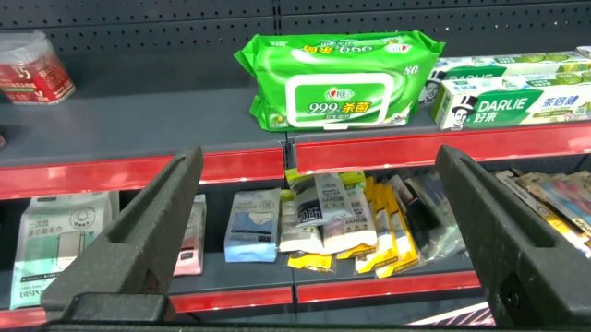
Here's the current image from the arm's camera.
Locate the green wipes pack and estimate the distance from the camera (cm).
(334,78), 27.1 cm

